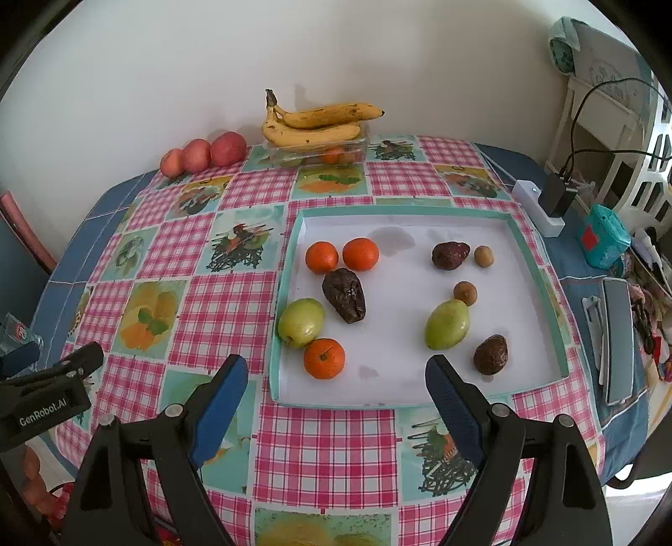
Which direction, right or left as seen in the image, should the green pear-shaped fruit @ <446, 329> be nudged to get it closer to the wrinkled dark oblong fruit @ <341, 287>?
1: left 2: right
1
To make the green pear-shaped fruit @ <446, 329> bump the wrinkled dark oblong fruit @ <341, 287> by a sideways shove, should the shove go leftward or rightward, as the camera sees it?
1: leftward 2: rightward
1
